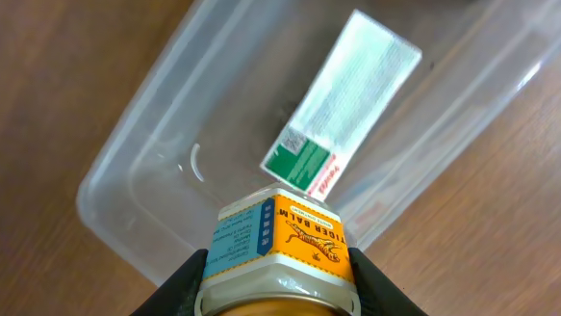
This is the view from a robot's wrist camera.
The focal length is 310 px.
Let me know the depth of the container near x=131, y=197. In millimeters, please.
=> 190 millimeters
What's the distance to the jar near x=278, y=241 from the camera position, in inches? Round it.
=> 3 inches
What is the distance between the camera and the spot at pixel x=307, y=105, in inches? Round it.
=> 8 inches
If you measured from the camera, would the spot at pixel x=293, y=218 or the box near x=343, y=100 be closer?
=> the spot at pixel x=293, y=218
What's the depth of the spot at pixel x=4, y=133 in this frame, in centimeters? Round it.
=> 28 centimeters
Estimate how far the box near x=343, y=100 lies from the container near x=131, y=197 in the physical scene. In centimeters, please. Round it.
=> 15 centimeters
